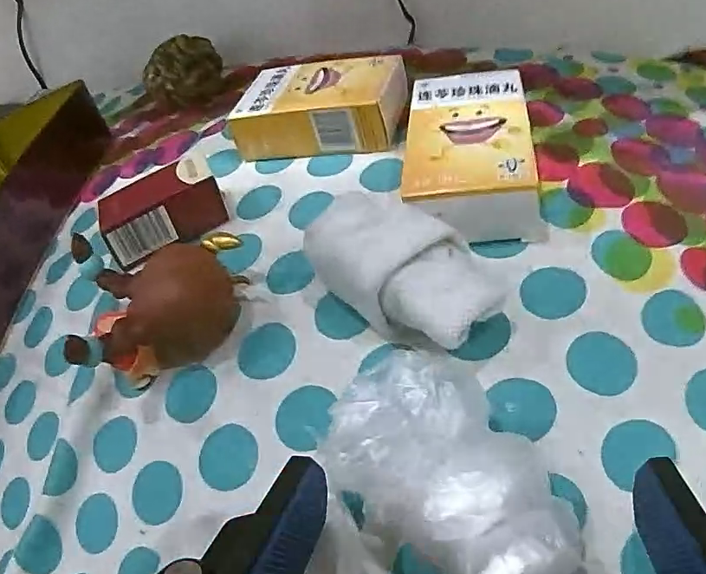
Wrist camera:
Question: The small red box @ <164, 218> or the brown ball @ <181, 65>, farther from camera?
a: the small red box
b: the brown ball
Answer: b

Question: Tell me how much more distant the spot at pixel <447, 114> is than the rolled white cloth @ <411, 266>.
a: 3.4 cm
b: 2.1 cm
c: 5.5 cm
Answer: c

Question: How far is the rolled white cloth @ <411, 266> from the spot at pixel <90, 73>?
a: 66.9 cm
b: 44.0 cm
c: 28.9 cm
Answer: b

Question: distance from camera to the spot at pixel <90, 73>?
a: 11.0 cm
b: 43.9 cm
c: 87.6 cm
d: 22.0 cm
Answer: b

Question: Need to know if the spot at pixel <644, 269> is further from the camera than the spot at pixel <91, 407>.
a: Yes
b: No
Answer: b

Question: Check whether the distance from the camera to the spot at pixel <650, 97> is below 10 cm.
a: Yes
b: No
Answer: b

